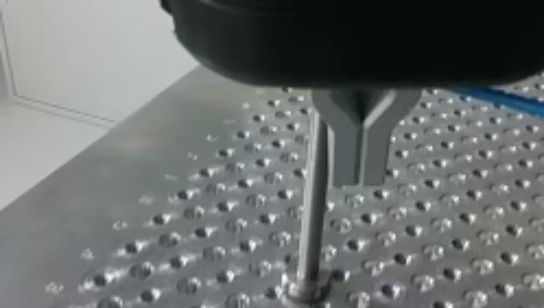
I need the actual distance from pixel (245, 154) to pixel (184, 178), not the on-screen one.
(a) 0.018 m (b) 0.069 m (c) 0.036 m
Answer:
c
How far off is pixel (108, 228) from whoever took this picture?
(a) 0.180 m (b) 0.437 m (c) 0.281 m
Answer:
c
I need the actual distance from pixel (132, 180) to pixel (291, 223), not the on-screen one.
(a) 0.149 m (b) 0.078 m
Answer:
b
Pixel (92, 245) or pixel (245, 154), farther from camera?
(a) pixel (92, 245) (b) pixel (245, 154)
Answer:
b
From where this photo was taken, how far away is pixel (291, 223)?
(a) 0.287 m (b) 0.460 m
Answer:
a
What distance separates pixel (184, 178) from the camera?
(a) 0.314 m (b) 0.871 m (c) 0.441 m (d) 0.620 m
Answer:
a
Guess how far pixel (49, 217) is from the lens.
(a) 0.477 m (b) 0.285 m
Answer:
b
